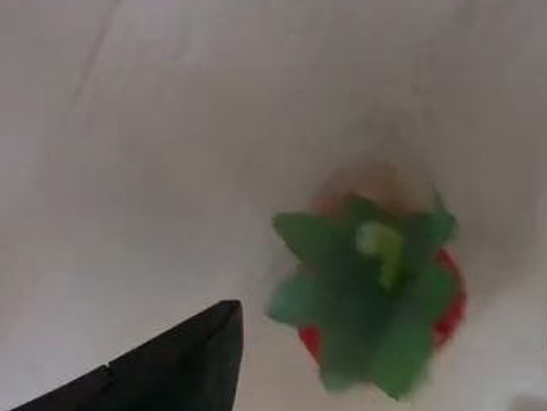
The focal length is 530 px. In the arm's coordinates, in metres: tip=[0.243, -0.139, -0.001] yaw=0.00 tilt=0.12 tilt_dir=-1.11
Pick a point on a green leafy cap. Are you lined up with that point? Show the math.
Green leafy cap: at (370, 284)
Spot straight below the gripper: (381, 298)
Error right in the image ≈ -0.004 m
Error up in the image ≈ 0.010 m
Image right, in the arm's axes = (cos(yaw), sin(yaw)) = (cos(0.00), sin(0.00)) = (1.000, 0.000)
Image up, in the arm's axes = (-sin(yaw), cos(yaw)) = (0.000, 1.000)
Move = error right · image right + error up · image up = -0.004 · (1.000, 0.000) + 0.010 · (0.000, 1.000) = (-0.004, 0.010) m
Target = tip + move = (0.243, -0.139) + (-0.004, 0.010) = (0.239, -0.129) m
Distance to move = √((-0.004)² + 0.010²) = 0.011 m
Lined up (within 0.02 m)? 0.011 < 0.02, so yes
